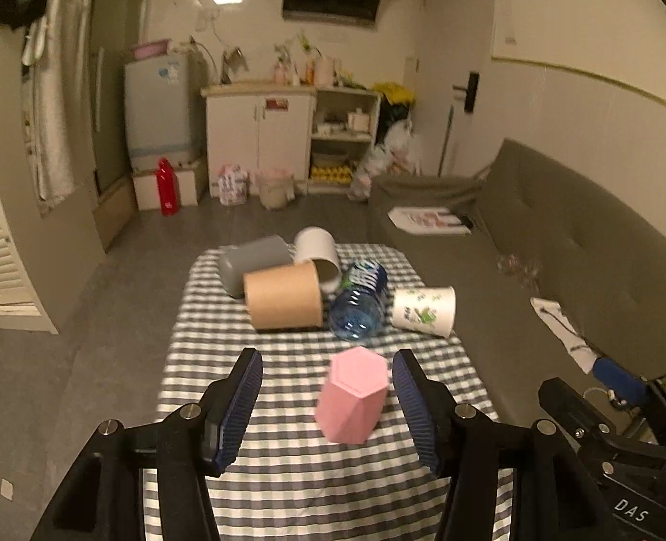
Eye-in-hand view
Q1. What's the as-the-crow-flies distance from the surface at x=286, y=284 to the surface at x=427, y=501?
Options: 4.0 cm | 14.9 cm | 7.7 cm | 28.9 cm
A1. 28.9 cm

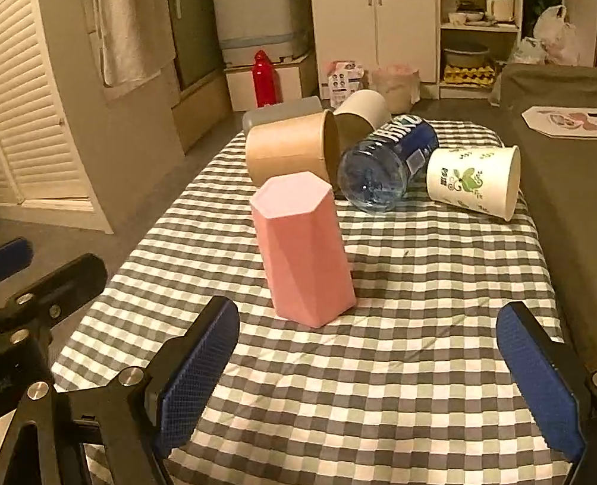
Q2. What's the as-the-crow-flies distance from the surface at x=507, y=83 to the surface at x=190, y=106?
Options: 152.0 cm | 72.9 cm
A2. 152.0 cm

